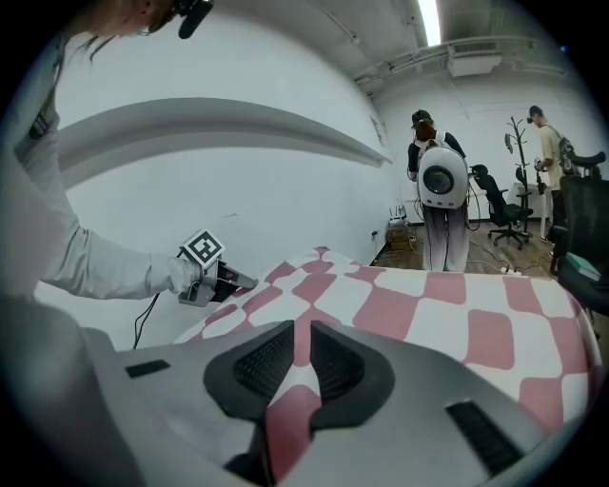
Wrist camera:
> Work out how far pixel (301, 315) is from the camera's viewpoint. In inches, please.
Approx. 9.1 inches.
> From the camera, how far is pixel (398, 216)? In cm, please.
Approx. 226.5 centimeters.
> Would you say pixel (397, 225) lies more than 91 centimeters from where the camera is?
Yes.
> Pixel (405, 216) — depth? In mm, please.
Approx. 2085 millimeters.
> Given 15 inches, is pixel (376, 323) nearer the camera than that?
Yes.
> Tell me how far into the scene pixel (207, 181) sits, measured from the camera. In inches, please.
Approx. 20.5 inches.
